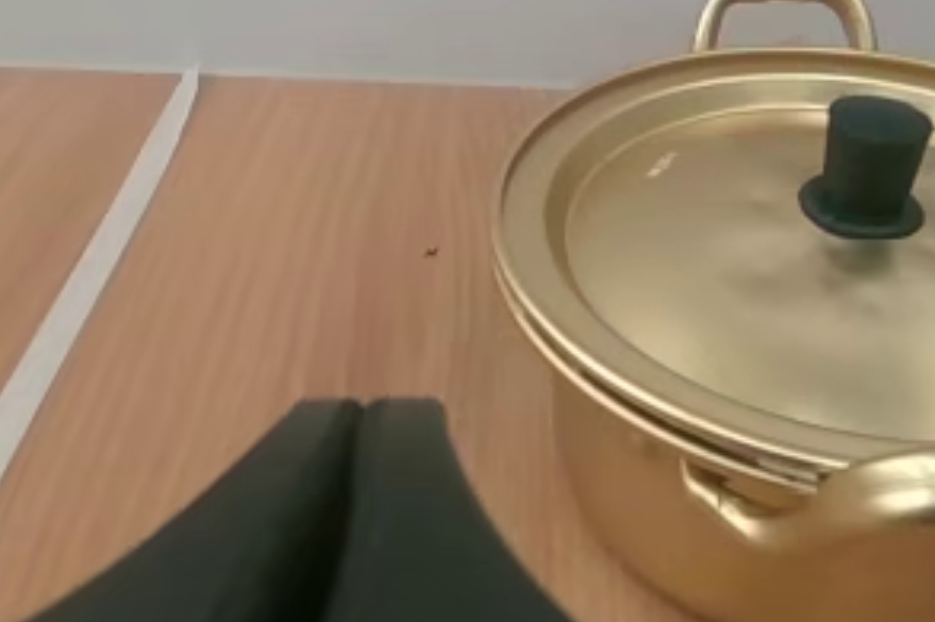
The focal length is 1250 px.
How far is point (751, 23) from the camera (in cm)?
48.3
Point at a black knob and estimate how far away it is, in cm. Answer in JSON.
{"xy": [879, 138], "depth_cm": 26.7}
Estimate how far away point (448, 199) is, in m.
0.435
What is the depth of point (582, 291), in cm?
26.8
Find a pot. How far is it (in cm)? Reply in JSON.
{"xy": [885, 330], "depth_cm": 25.3}
